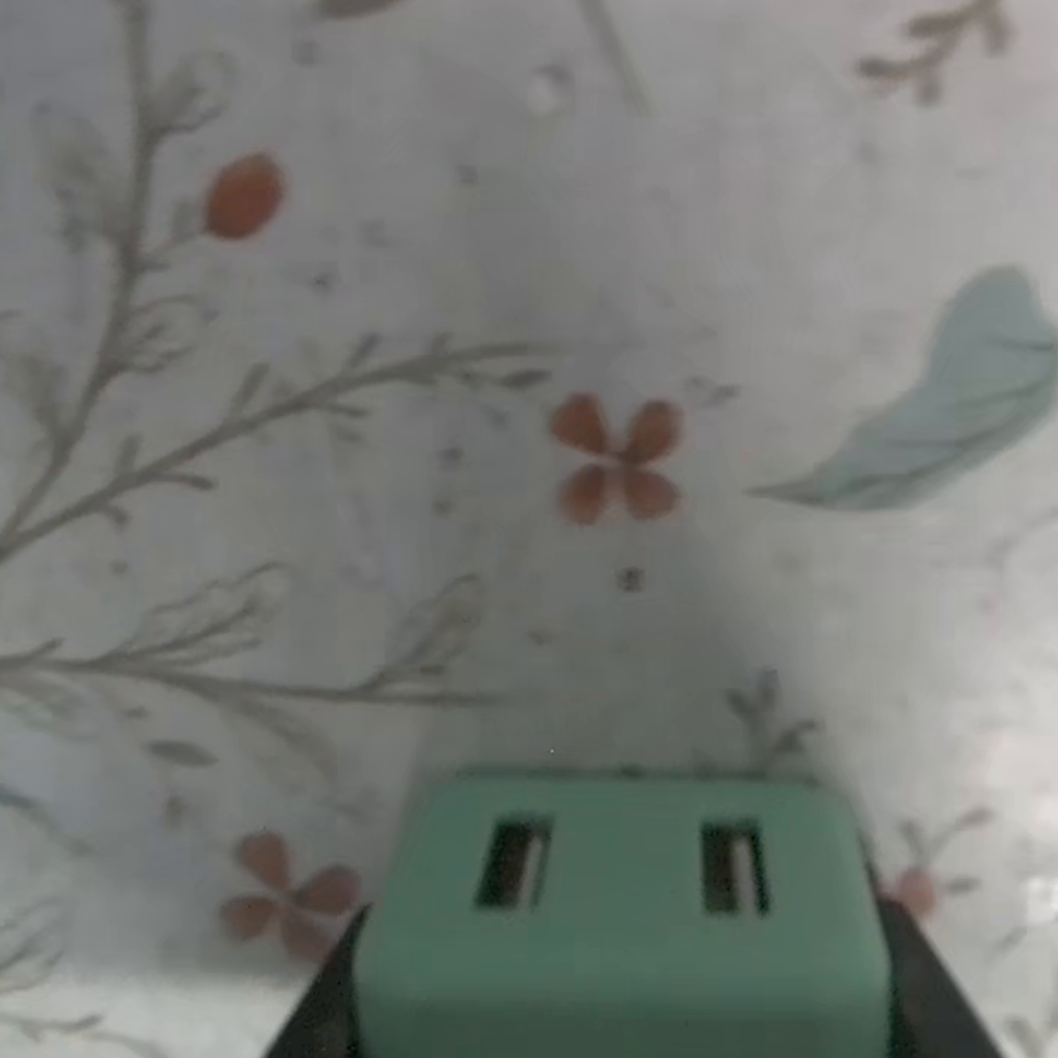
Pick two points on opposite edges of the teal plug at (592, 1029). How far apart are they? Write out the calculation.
Physical size ≈ 3.9 cm
Opposite edges: (357, 1029), (892, 1029)
Size in the image = 892 - 357 = 535 px
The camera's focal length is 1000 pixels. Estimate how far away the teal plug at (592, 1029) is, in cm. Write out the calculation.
Depth = focal length * physical size / size in the image = 1000 * 3.9 / 535 = 7.3 cm
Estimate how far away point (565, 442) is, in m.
0.09
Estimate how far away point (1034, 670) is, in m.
0.09
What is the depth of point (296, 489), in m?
0.09
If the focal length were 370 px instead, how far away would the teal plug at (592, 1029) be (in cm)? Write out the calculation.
Depth = focal length * physical size / size in the image = 370 * 3.9 / 535 = 2.7 cm
